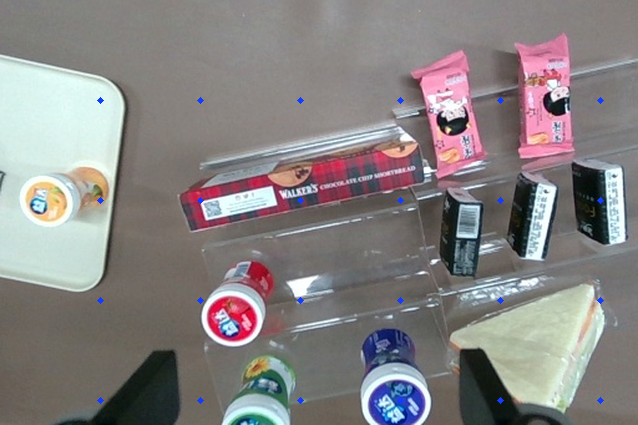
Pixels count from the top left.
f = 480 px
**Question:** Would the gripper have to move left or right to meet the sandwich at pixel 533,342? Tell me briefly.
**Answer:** Going by the photo, right.

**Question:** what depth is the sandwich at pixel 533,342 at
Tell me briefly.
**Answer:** Maybe 40 centimetres.

